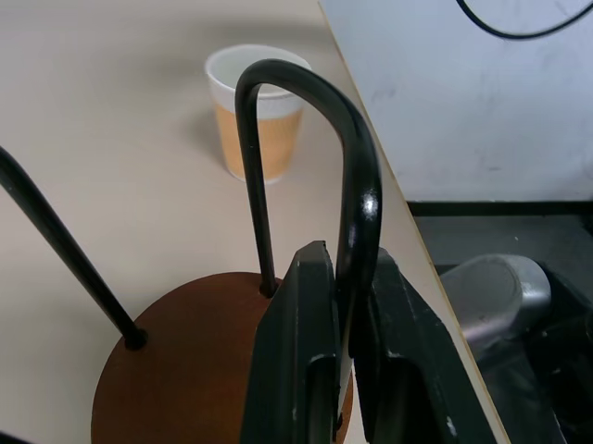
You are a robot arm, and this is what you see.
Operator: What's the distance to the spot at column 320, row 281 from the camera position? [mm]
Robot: It's about 72 mm away.
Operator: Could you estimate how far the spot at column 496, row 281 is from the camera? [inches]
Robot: Its depth is about 15.5 in.
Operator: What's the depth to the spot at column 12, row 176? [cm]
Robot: It's 8.6 cm away.
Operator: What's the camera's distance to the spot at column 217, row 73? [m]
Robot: I'd estimate 0.254 m.
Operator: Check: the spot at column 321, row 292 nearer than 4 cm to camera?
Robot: no
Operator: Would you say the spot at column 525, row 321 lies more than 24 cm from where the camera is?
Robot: yes
